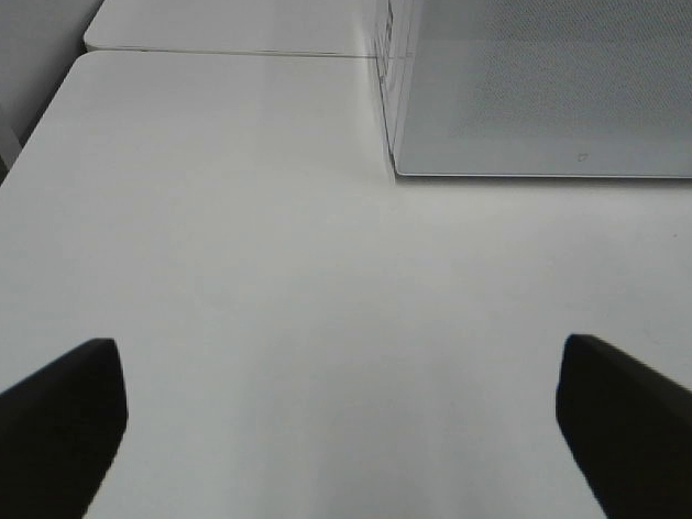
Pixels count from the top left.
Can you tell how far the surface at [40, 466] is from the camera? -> About 9.1 cm.
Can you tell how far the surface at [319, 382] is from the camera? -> About 38.2 cm.
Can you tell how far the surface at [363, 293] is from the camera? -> About 43.4 cm.
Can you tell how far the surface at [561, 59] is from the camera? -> About 42.6 cm.
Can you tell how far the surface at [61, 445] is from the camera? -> About 9.7 cm.
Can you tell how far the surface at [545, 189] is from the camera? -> About 51.8 cm.
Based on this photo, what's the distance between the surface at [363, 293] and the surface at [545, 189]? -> About 21.5 cm.
